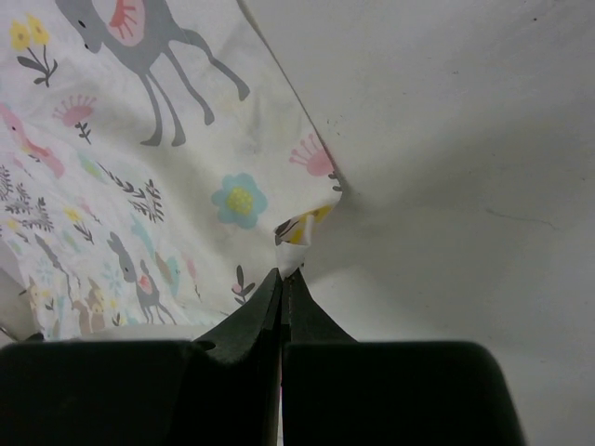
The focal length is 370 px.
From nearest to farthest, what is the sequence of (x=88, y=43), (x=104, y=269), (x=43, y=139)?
(x=88, y=43) < (x=43, y=139) < (x=104, y=269)

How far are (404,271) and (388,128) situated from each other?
6.7 cm

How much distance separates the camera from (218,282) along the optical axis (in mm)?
226

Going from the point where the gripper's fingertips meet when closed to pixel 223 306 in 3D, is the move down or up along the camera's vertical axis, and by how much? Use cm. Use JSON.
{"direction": "down", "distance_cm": 3.3}

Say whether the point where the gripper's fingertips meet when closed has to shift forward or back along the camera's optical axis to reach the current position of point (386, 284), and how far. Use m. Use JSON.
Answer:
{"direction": "forward", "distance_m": 0.024}

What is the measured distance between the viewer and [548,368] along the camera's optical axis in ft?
0.518

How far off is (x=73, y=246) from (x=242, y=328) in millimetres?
343

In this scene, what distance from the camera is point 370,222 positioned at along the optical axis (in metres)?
0.153

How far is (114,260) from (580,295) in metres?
0.318

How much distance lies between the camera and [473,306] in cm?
15.6

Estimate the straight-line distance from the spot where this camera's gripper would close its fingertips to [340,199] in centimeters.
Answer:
3.8

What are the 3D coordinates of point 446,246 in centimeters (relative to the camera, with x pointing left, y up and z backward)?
(-5.8, -0.8, -14.3)

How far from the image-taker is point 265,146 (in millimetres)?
151

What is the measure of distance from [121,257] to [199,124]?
18.5cm

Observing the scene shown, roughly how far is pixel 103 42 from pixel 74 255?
268 millimetres

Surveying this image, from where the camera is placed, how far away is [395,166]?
132mm

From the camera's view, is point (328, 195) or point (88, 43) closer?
point (328, 195)

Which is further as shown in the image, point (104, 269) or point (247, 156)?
point (104, 269)

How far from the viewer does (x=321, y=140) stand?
0.140 m

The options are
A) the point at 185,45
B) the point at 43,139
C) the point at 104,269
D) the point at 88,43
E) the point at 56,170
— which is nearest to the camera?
the point at 185,45

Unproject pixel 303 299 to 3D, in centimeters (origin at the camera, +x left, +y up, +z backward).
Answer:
(-0.1, -2.1, -10.4)

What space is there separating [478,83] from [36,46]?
21.8cm

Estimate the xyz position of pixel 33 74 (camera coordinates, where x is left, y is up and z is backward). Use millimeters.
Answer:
(154, 88, -211)

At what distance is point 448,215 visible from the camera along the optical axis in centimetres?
13.4

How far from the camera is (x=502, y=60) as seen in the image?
97mm

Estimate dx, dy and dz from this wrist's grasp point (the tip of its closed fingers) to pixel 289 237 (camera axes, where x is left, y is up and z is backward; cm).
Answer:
(-0.1, 1.4, -0.2)

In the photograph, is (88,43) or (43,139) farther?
(43,139)
